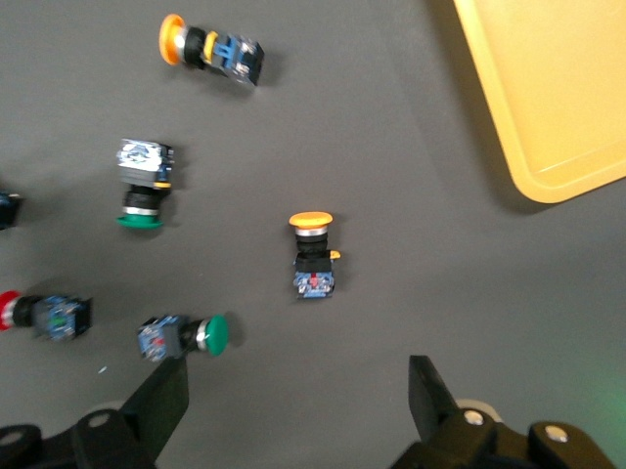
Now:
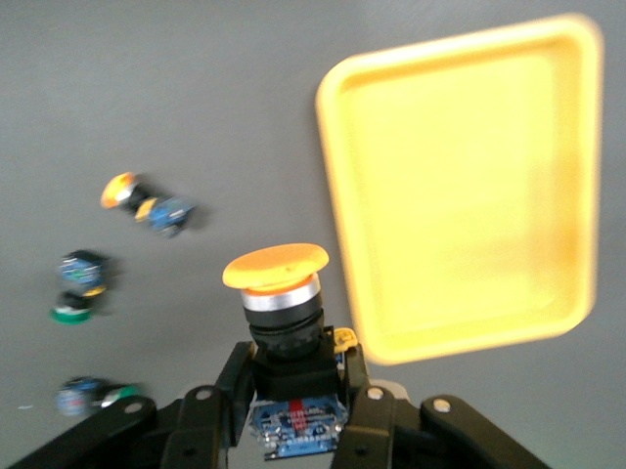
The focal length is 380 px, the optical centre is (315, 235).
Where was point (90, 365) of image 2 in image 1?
[170, 297]
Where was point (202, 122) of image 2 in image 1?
out of view
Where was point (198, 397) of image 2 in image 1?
on the gripper
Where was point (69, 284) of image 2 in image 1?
[133, 174]
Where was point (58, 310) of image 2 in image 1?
[124, 211]
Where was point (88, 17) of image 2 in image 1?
out of view
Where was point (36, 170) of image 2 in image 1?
[78, 51]
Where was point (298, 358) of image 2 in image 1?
moved
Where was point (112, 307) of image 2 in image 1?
[186, 210]
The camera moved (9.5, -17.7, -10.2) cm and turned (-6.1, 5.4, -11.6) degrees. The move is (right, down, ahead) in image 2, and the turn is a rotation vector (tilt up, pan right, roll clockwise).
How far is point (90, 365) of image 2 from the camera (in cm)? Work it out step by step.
In image 1: (170, 297)
Lens distortion: small
With the camera's turn undone = (170, 297) rotated by (6.1, -5.4, 11.6) degrees = (123, 223)
Disparity in y = 223 - 365 = -142 px
Pixels from centre = 223 - 235 = -12 px
Depth = (focal length * move down - pixels from centre * move ahead) / disparity = (380 * (-17.7) - (-12) * (-10.2)) / (-142) = (-6726 - 122.4) / (-142) = -6848.4 / (-142) = 48.2 cm
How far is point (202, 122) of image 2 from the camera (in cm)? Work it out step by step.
In image 1: out of view, so can't triangulate
Estimated depth: about 39.2 cm
